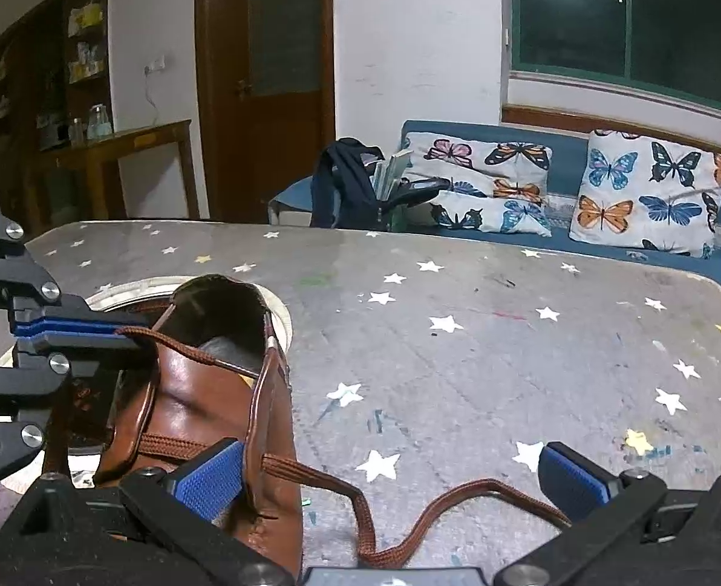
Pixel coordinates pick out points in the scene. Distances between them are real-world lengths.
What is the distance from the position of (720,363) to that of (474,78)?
1.849m

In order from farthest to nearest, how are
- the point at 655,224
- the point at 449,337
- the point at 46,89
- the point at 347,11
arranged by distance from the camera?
the point at 46,89
the point at 347,11
the point at 655,224
the point at 449,337

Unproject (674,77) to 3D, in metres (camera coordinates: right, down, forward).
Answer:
(1.767, -1.317, 1.916)

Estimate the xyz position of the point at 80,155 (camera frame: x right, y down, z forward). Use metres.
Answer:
(-1.381, -0.706, 1.834)

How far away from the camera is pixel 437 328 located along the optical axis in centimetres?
37.4

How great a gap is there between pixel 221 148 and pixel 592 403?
2.620 m

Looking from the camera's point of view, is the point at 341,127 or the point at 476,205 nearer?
the point at 476,205

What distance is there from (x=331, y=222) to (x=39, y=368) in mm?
1279

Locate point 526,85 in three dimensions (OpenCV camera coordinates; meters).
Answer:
(0.892, -1.176, 2.189)

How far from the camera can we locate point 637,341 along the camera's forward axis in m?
0.343

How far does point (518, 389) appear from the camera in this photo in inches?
11.61

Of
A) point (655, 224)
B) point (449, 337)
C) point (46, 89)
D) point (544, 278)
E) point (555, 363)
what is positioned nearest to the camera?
point (555, 363)

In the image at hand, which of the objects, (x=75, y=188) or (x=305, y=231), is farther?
(x=75, y=188)

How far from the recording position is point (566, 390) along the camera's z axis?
290 millimetres

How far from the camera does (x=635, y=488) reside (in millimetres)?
75

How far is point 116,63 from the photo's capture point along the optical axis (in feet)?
8.025

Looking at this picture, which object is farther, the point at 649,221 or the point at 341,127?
the point at 341,127

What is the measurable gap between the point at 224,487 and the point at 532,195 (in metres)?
1.800

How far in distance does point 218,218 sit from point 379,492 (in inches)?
104.40

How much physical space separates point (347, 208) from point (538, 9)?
1.894 metres

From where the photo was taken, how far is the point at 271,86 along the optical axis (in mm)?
2423

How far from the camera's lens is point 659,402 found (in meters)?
0.268

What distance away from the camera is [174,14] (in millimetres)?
2165
